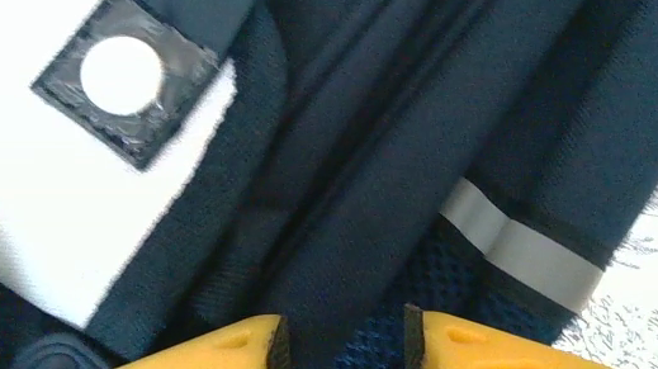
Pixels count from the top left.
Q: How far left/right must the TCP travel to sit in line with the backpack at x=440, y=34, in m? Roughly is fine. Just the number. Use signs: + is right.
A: +0.02
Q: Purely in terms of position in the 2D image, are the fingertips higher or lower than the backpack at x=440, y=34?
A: lower
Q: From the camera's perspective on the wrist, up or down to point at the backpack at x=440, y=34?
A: up
